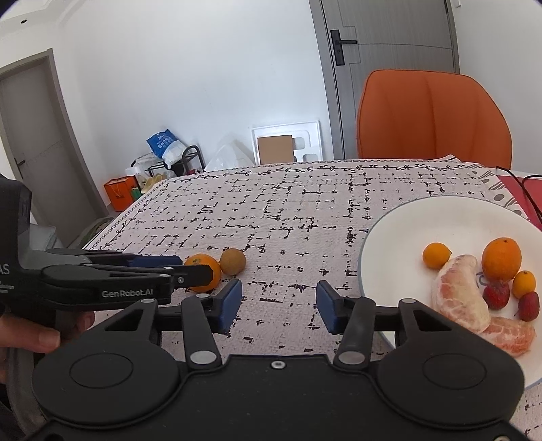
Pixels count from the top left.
**Which would the camera see as farther away: the spot at x=489, y=288 or the spot at x=413, y=303?**
The spot at x=489, y=288

**Please give distance of the spot at x=413, y=303 from the spot at x=256, y=247. I need it in millimeters.**
Approx. 208 millimeters

**Estimate, in the real 3D scene, the distance from the spot at x=333, y=37 to the spot at x=252, y=123. I need it in millimeters.**
Approx. 817 millimeters

**Using depth, how far is the spot at x=227, y=13 from the spot at x=489, y=288 (millimeters)?**
Approx. 1849 millimeters

**What depth would a depth sensor at the camera report for the spot at x=333, y=37 (millimeters)?**
Approx. 1183 millimeters

**Next: the spot at x=256, y=247 or the spot at x=252, y=123, which is closer to the camera?**
The spot at x=256, y=247

**what is distance of the spot at x=227, y=13 to the camera
I need it in millimeters.**
Approx. 1206 millimeters

**What's the distance to the spot at x=381, y=205 from the camera position (millimeters)?**
Approx. 294 millimeters

